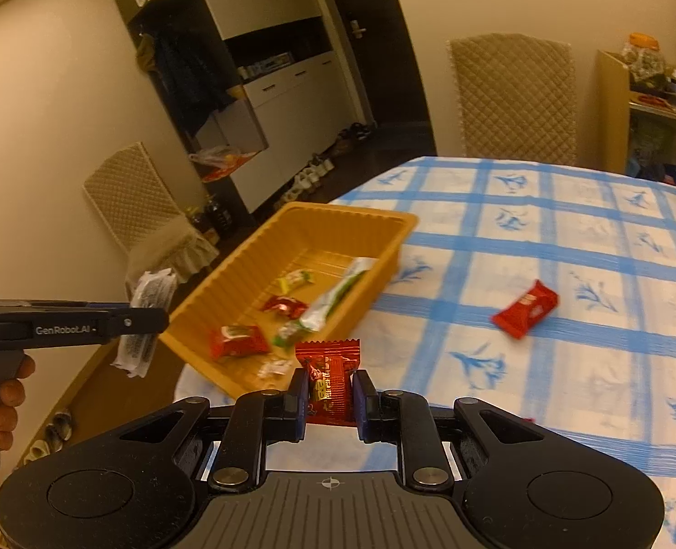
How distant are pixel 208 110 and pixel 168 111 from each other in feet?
0.911

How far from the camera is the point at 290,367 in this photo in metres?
0.343

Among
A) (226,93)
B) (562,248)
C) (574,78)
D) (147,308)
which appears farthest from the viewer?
(226,93)

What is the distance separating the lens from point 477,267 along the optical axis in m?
0.385

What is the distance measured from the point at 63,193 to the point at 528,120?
222.7cm

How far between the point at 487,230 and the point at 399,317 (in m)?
0.185

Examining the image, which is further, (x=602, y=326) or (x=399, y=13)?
(x=399, y=13)

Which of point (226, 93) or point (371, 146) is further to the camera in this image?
point (371, 146)

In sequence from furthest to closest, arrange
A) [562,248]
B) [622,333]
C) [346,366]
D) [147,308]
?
[562,248] > [622,333] > [147,308] > [346,366]

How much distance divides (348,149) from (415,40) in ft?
5.609

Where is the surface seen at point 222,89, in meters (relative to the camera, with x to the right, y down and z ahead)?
(-0.767, -1.258, 1.966)

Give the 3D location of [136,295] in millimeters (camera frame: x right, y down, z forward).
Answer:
(-161, 15, 239)

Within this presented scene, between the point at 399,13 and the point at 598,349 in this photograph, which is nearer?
the point at 598,349

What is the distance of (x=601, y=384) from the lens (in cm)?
22.8

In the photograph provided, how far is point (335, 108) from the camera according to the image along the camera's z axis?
279.1 centimetres

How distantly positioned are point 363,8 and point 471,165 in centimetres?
285.8

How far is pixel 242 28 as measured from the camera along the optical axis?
71.98 inches

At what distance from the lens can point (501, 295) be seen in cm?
34.3

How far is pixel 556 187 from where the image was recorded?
0.456 metres

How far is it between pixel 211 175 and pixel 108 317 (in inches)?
87.75

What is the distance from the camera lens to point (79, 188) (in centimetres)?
149.3

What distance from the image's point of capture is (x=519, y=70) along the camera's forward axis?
0.853 m

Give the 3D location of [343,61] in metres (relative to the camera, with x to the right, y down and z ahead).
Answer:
(0.060, -1.970, 2.709)
